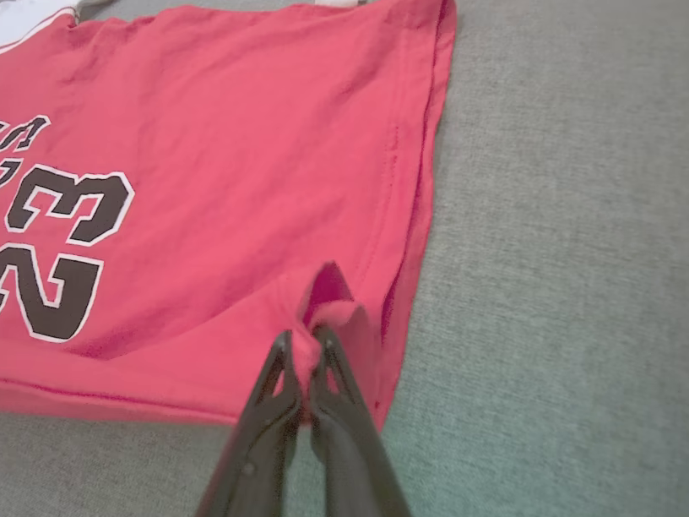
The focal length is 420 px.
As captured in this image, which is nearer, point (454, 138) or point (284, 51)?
point (454, 138)

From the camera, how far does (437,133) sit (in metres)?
0.201

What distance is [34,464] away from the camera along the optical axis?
16.3cm

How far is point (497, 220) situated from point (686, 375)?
83 mm

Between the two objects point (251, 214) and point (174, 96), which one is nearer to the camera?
point (251, 214)

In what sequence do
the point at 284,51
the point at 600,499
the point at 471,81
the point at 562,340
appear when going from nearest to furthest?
the point at 600,499, the point at 562,340, the point at 471,81, the point at 284,51

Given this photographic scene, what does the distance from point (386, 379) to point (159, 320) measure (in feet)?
0.336

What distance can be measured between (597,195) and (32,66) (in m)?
0.341

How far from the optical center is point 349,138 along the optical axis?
20.1 cm

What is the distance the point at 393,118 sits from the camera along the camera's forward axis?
0.202 metres

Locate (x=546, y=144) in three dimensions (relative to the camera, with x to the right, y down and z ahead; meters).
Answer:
(0.084, -0.047, 0.191)

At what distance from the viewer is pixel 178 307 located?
17.8cm

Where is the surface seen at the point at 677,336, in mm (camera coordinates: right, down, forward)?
(114, 27, 150)

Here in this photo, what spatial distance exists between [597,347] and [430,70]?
0.469 ft

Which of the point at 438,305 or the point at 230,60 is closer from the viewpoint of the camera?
the point at 438,305

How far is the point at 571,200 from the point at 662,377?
7.2 cm

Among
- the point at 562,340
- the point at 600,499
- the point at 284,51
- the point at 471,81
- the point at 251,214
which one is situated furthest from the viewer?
the point at 284,51

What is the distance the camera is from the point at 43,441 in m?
0.166

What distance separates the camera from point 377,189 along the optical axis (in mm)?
184

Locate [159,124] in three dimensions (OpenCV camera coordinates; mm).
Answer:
(-101, -73, 228)

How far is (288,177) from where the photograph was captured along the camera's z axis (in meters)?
0.196

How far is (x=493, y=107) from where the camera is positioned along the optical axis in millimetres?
204

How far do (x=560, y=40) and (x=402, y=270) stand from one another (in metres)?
0.146
